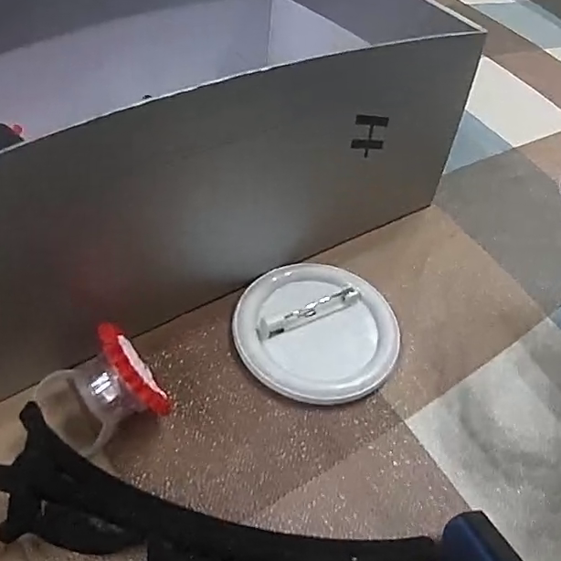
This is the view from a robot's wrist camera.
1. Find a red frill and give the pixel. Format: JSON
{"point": [117, 382]}
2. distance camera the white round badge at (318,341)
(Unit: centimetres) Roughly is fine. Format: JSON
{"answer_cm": 14}
